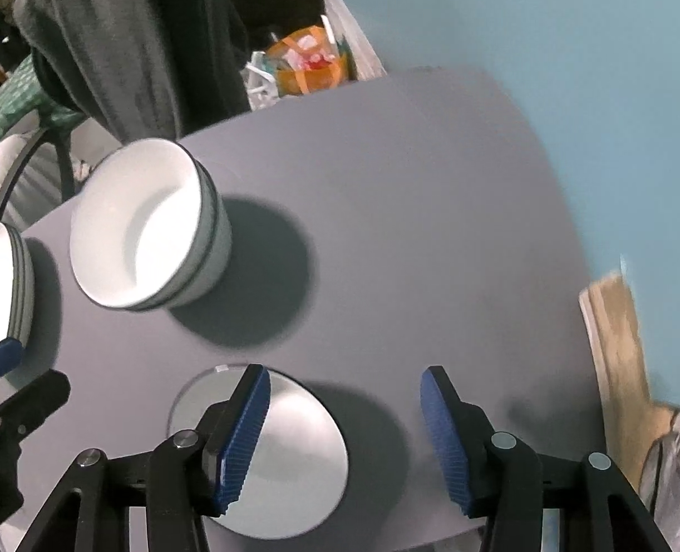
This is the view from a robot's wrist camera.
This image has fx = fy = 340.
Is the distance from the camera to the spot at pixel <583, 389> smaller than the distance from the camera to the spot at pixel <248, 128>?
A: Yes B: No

A: Yes

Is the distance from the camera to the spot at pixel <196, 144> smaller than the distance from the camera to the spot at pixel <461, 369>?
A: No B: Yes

A: No

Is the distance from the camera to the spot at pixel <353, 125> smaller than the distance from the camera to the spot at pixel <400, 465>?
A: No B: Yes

A: No

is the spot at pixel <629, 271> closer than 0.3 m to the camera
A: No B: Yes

B: Yes

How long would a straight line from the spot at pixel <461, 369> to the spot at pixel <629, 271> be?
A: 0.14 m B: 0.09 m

A: 0.14 m

